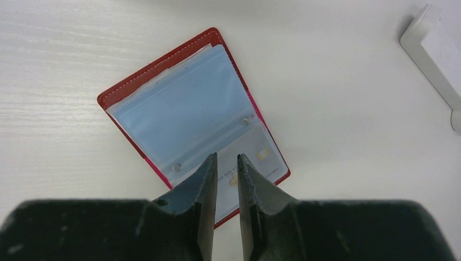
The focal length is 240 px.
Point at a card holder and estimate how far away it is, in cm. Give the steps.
Position in the image: (185, 113)
Opposite edges: (150, 165), (253, 102)
Span in the image = sqrt((253 - 150)^2 + (165 - 102)^2) = 121 px
Actual span ≈ 10.1 cm
Depth = focal length * actual span / span in the image = 240 * 10.1 / 121 = 20.0 cm
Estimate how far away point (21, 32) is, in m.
0.15
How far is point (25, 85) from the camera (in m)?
0.15
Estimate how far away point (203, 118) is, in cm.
19.1
